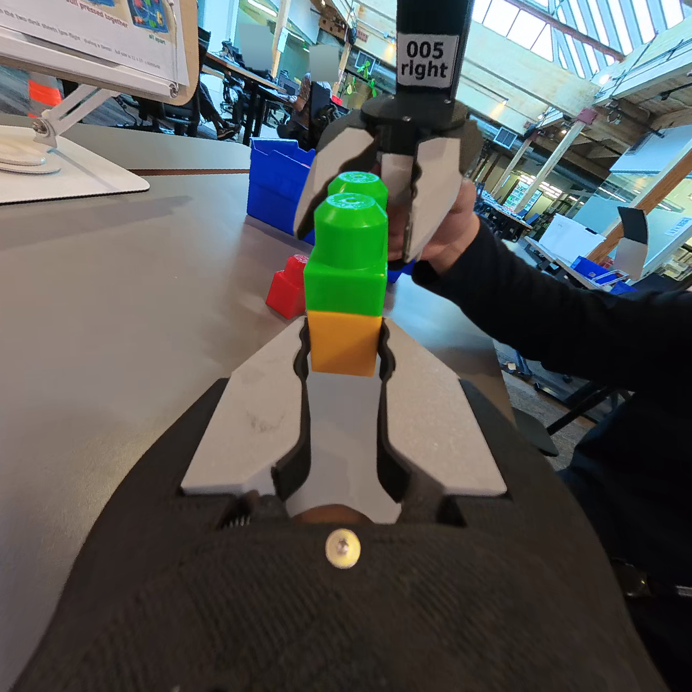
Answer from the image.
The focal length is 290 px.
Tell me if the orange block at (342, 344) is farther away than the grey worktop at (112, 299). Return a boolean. false
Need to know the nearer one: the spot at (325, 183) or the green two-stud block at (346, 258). green two-stud block at (346, 258)
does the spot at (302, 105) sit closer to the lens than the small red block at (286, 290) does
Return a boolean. false
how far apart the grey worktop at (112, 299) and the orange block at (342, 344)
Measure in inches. 8.2
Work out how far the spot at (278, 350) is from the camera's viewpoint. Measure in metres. 0.106
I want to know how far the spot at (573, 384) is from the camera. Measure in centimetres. 253.7
